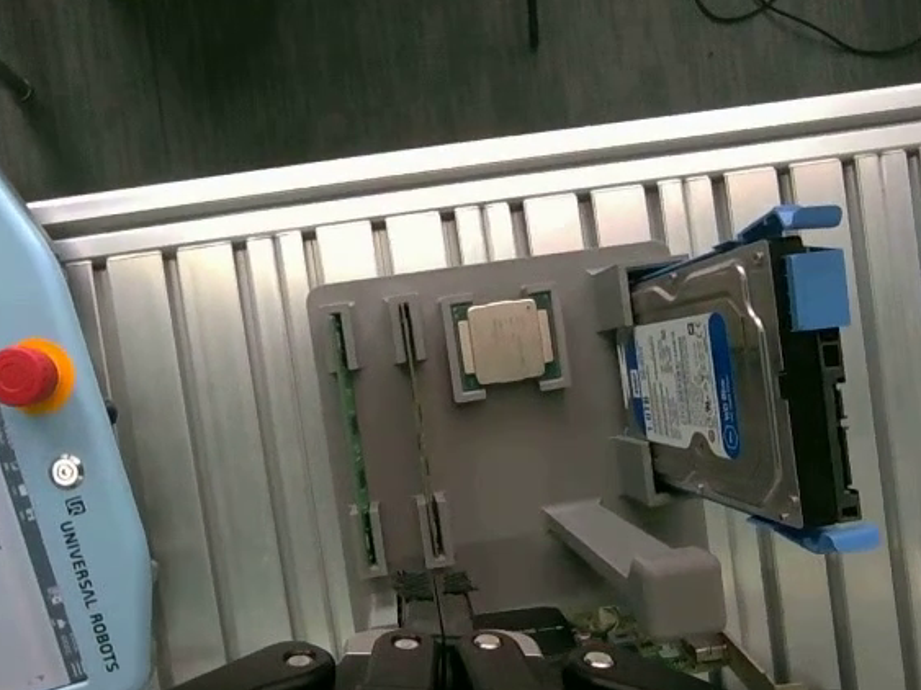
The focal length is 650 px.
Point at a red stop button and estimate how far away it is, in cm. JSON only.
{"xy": [20, 371], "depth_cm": 29.8}
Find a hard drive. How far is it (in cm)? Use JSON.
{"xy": [732, 358], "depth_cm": 24.6}
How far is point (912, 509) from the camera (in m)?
0.383
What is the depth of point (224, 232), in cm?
36.2
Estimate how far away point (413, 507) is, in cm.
36.0
